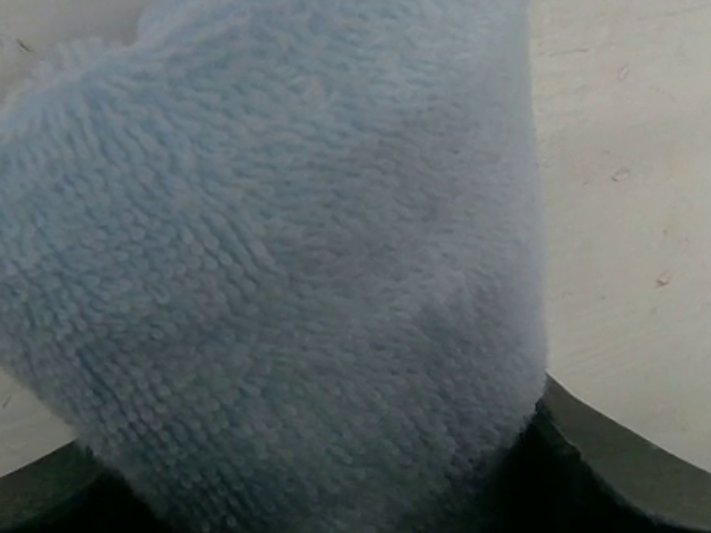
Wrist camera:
What's the camera depth reading for point (54, 507)? Answer in m. -> 0.074 metres.
Does point (627, 22) or point (470, 442) sit farther from the camera? -> Point (627, 22).
Say how far point (54, 507) is from point (488, 435). Answer in m. -> 0.057 metres.
